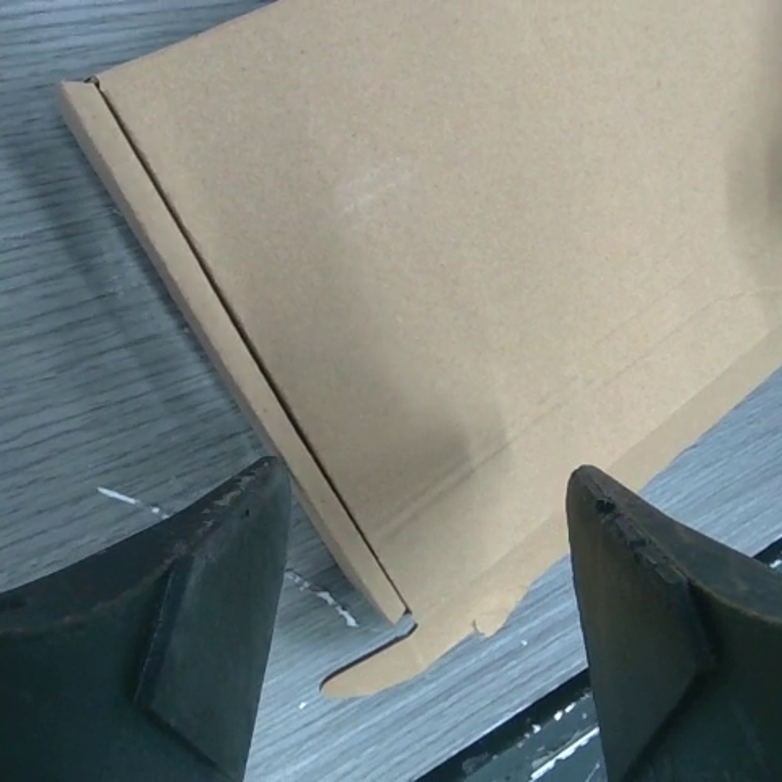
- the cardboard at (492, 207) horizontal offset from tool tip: 1.5 centimeters to the right
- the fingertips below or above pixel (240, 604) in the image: above
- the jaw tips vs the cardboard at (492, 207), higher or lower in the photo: lower
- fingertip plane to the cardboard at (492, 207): 4.9 centimeters
